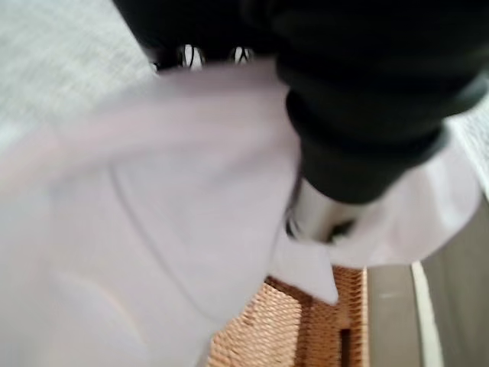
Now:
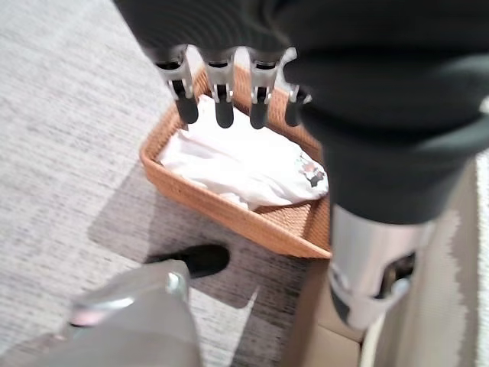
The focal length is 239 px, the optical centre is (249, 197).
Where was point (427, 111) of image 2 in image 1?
on the gripper
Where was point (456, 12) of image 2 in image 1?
on the gripper
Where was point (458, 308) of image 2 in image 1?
out of view
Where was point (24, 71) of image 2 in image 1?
out of view
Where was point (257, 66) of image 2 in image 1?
moved
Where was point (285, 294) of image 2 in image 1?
out of view
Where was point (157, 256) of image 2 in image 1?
out of view
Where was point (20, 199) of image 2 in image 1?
out of view
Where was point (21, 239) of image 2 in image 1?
out of view
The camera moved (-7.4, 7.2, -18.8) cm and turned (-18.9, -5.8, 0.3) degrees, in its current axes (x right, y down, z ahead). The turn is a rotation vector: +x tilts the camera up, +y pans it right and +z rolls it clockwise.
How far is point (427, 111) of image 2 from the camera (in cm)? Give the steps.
In image 1: it moves with the camera, so can't triangulate
Depth ≈ 5.1 cm
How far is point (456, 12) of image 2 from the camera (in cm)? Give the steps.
In image 1: it moves with the camera, so can't triangulate
Depth ≈ 4.0 cm
